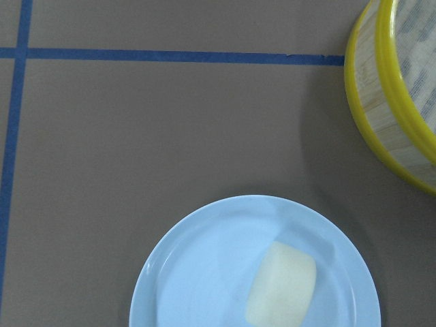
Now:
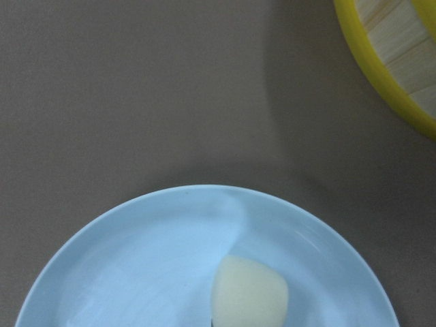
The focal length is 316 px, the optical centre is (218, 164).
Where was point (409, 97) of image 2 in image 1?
[388, 152]
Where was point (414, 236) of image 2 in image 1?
[389, 240]
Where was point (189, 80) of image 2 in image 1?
[252, 130]
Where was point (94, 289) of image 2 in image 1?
[185, 257]
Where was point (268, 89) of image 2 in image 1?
[301, 140]
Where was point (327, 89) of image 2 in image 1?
[338, 142]
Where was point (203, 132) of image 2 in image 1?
[259, 163]
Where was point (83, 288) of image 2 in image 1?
[179, 255]
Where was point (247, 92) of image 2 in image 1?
[288, 140]
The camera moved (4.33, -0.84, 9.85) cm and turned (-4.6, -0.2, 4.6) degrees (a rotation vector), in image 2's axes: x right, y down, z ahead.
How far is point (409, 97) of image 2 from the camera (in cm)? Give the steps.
Match in image 1: (388, 152)
Lens distortion: small
Corrected for the turn = (388, 152) rotated by (4.6, 0.2, -4.6) degrees = (388, 113)
Shift in x = 388 − 409 = -21 px
Pixels from centre = 388 − 218 = 170 px
Depth = (focal length × move right − pixels from centre × move ahead) / shift = (316 × 4.33 − 170 × 9.85) / (-21) = (1368.28 − 1674.5) / (-21) = -306.22 / (-21) = 14.6 cm
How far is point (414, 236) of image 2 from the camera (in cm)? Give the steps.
Match in image 1: (389, 240)
Lens distortion: small
Corrected for the turn = (389, 240) rotated by (4.6, 0.2, -4.6) degrees = (392, 200)
Shift in y = 200 − 236 = -36 px
Pixels from centre = 200 − 164 = 36 px
Depth = (focal length × move down − pixels from centre × move ahead) / shift = (316 × (-0.84) − 36 × 9.85) / (-36) = (-265.44 − 354.6) / (-36) = -620.04 / (-36) = 17.2 cm
